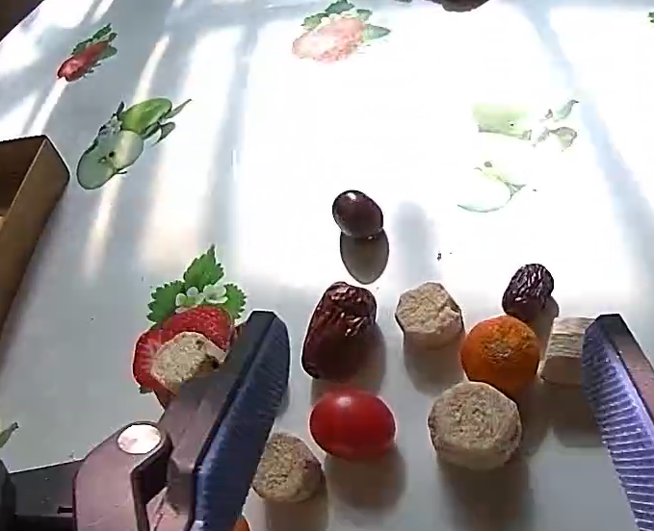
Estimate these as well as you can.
How far does the spot at column 141, row 287 lie from the point of view of this shot?
(A) 65 centimeters
(B) 16 centimeters
(C) 32 centimeters
(D) 8 centimeters
Answer: (C)
how far away is the spot at column 27, row 147 from the spot at column 224, row 3
(A) 23 centimeters
(B) 15 centimeters
Answer: (A)
What distance separates the spot at column 202, row 446 from the camera?
(A) 5 centimeters
(B) 8 centimeters
(C) 13 centimeters
Answer: (B)
